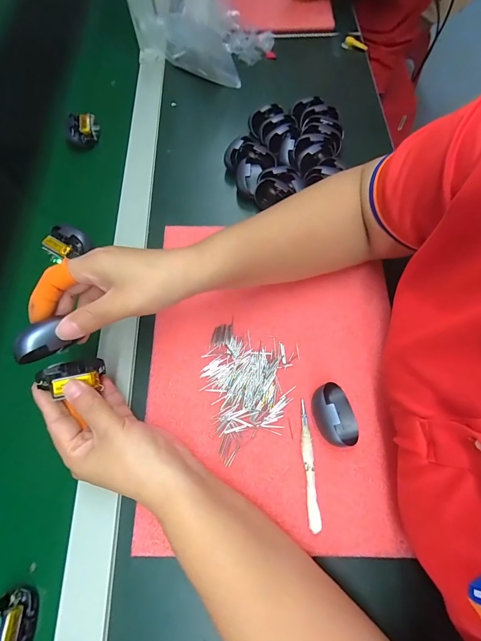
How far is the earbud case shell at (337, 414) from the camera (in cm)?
30.5
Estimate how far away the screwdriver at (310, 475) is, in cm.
29.9
